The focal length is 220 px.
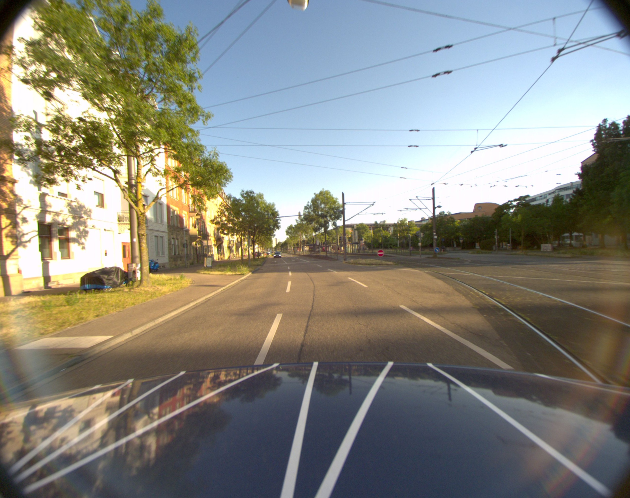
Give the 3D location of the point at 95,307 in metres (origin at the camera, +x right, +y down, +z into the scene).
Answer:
(-7.07, 1.79, 7.07)

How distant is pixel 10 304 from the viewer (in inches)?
334

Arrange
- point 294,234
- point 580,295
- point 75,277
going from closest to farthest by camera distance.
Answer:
point 580,295 < point 75,277 < point 294,234

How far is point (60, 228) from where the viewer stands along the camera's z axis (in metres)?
12.6

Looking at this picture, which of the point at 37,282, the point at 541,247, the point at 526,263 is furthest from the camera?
the point at 541,247

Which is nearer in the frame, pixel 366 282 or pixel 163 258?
pixel 366 282

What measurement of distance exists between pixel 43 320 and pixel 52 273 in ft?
29.7

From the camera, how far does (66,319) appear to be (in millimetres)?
5816

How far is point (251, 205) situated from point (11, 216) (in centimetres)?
1375

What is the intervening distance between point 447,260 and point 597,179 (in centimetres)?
2268

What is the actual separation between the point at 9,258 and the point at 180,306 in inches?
376

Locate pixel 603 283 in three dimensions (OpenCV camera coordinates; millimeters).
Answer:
(9748, 1098, 7506)

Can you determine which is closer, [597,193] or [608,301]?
[608,301]

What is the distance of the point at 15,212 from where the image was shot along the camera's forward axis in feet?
33.3

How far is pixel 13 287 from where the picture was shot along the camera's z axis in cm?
982

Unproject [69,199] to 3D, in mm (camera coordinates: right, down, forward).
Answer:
(-14543, -3057, 13049)

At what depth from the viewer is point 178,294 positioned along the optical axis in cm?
925

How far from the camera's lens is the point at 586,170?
96.6 ft

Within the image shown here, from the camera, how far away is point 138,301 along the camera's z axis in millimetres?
7806

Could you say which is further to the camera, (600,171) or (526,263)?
(600,171)

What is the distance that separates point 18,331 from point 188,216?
29.2 m

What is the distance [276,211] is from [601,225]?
4219 cm

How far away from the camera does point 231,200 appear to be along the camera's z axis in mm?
22145
